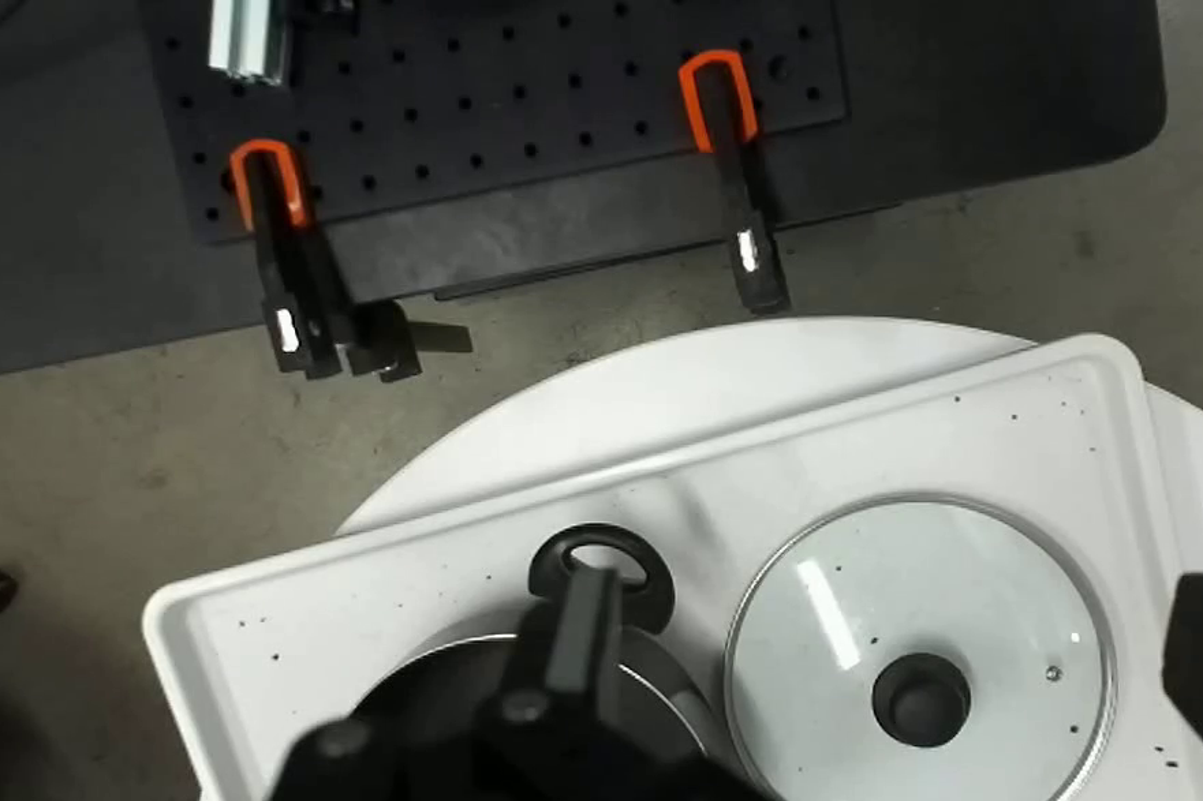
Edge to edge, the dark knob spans 6 centimeters.
